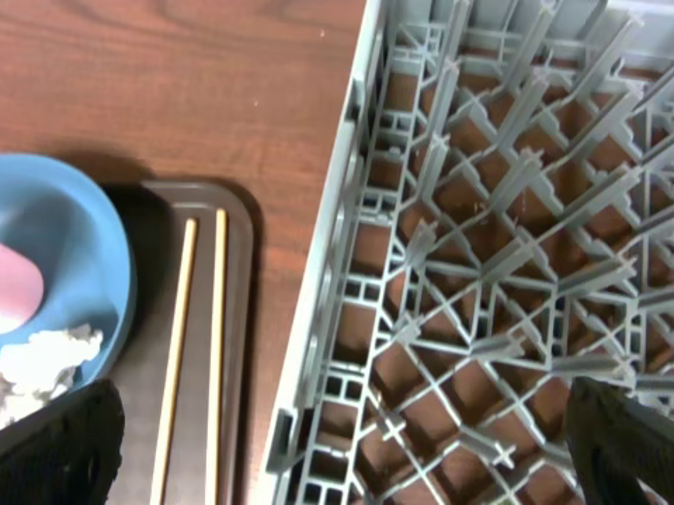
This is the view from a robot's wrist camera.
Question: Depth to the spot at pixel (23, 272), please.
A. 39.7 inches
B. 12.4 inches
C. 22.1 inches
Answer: B

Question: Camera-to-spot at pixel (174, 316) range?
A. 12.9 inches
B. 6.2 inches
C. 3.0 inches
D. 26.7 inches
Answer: A

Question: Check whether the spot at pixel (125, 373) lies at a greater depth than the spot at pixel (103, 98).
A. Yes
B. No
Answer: B

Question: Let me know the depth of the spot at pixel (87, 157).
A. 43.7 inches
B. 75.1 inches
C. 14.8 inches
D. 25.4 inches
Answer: C

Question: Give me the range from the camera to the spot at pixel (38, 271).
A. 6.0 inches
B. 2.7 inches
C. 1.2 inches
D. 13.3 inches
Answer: D

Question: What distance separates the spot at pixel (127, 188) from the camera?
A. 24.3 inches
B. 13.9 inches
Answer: B

